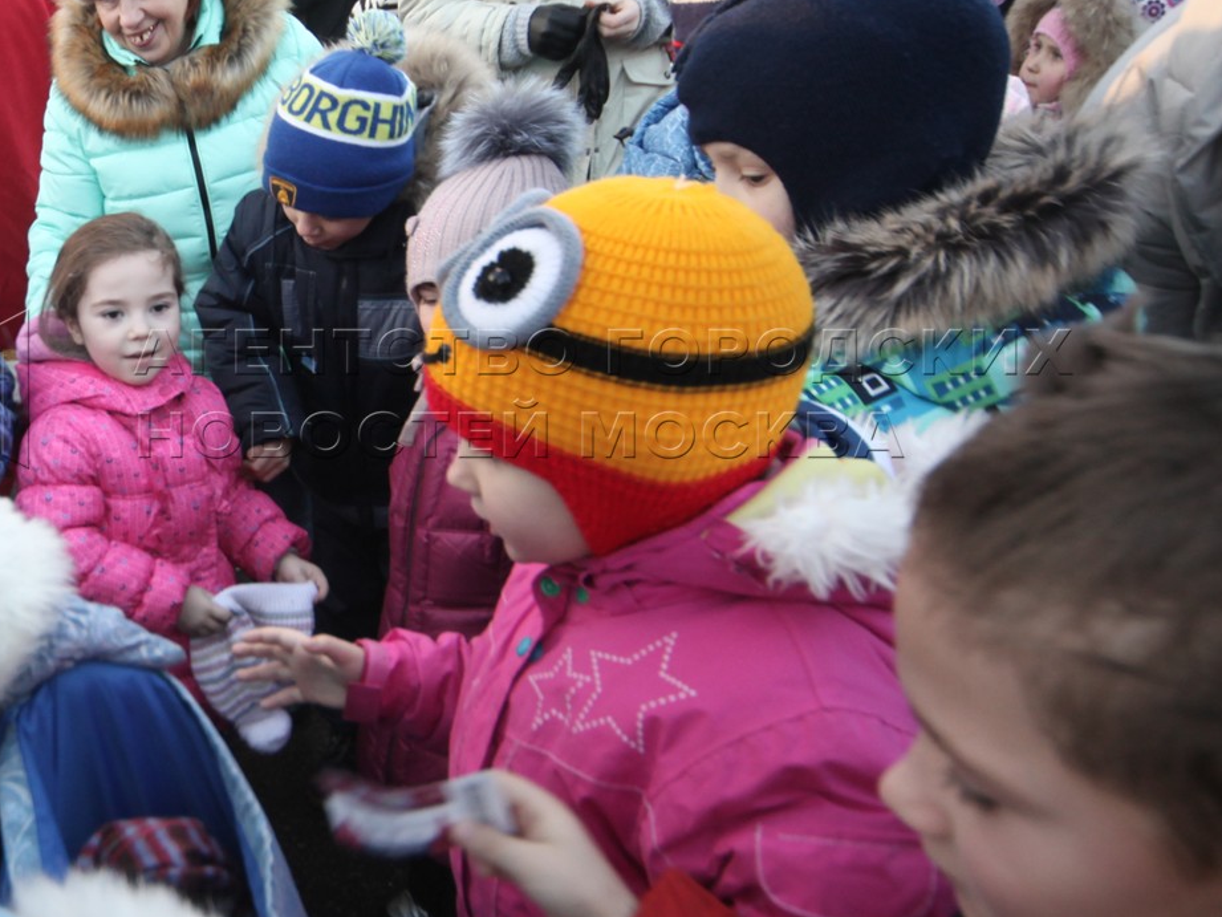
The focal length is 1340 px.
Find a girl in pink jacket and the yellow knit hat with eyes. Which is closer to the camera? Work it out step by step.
Girl in pink jacket: pixel (141, 445), depth ≈ 134.6 cm
Yellow knit hat with eyes: pixel (624, 349), depth ≈ 80.1 cm
Comparison: 80.1 < 134.6
Answer: yellow knit hat with eyes
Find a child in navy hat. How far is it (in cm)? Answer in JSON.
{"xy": [327, 305], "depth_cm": 149.9}
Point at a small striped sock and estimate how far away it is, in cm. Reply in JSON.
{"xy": [224, 664], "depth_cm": 121.5}
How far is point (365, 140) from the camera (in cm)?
142.9
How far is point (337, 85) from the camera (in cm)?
142.8
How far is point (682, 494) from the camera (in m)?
0.832
